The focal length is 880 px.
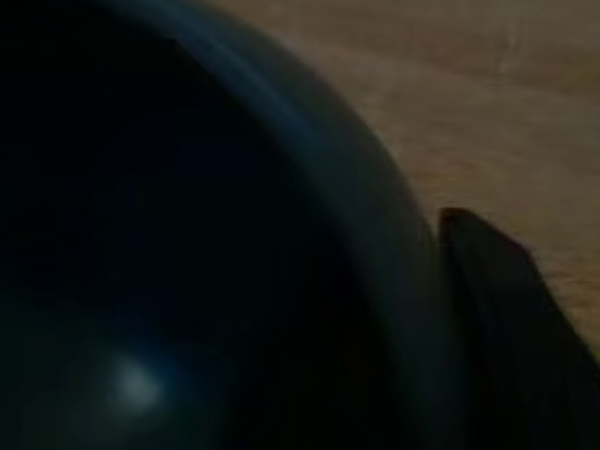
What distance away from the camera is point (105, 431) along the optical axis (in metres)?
0.13

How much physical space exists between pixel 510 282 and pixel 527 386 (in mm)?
15

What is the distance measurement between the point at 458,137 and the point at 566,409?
12.1 centimetres

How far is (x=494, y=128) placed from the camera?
7.37 inches

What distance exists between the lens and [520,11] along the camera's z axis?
22.1 cm

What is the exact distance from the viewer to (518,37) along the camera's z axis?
0.696 ft

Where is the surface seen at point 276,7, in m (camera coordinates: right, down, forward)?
(-0.006, -0.055, 0.215)

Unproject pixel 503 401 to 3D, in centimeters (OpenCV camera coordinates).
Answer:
(1.6, 1.3, 6.9)

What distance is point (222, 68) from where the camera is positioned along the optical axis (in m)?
0.07

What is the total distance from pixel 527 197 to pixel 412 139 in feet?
0.09

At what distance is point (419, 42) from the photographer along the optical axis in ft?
0.68

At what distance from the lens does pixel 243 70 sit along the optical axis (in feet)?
0.24

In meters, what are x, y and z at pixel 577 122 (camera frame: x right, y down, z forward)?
(0.061, -0.023, 0.191)

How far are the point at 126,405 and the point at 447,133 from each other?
92mm

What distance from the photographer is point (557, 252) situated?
0.16 meters

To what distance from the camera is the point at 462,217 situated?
93 millimetres

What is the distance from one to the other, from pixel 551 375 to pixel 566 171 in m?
0.12
